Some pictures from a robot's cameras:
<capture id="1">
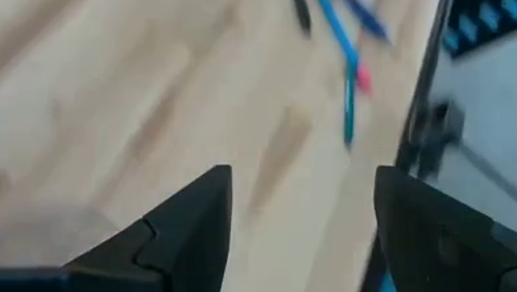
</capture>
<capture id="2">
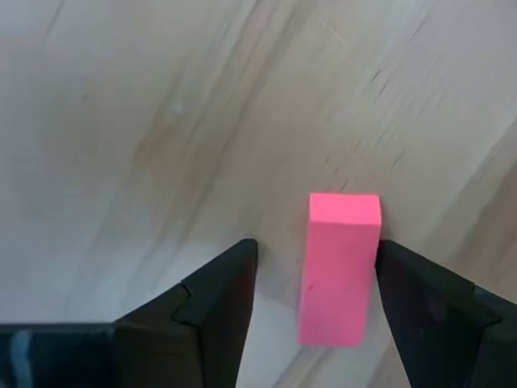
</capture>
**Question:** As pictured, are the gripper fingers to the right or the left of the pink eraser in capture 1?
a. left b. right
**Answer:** a

